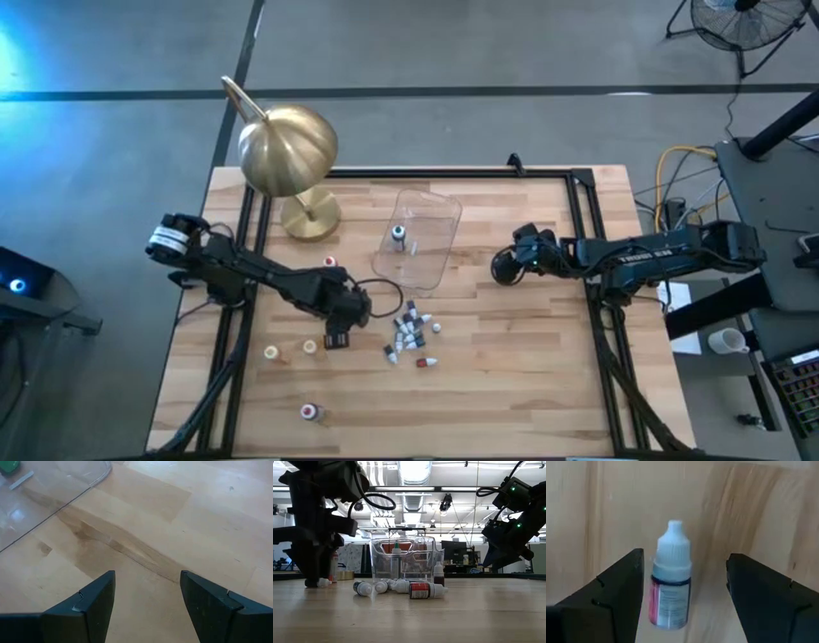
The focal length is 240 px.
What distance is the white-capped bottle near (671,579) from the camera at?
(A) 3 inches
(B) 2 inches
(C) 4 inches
(C) 4 inches
